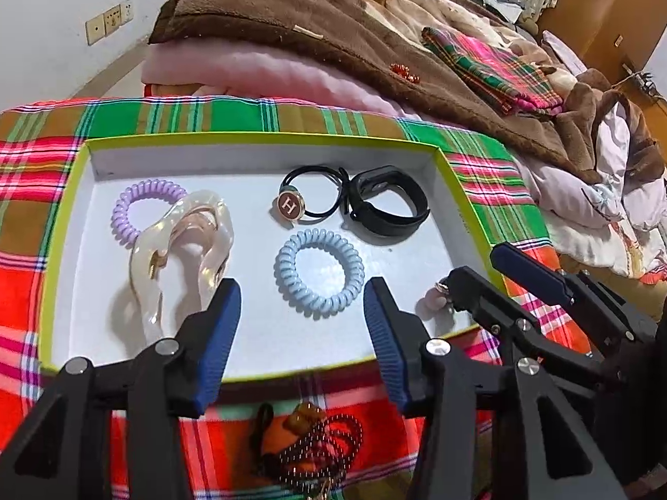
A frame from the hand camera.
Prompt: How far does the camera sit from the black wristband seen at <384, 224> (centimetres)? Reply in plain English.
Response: It's roughly 21.3 cm from the lens.

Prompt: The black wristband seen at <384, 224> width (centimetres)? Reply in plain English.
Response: It measures about 6.0 cm.

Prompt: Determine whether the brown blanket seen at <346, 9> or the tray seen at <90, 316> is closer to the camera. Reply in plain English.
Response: The nearer one is the tray.

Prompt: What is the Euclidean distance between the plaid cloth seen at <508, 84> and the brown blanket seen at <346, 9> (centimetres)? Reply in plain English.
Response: Around 34.5 cm.

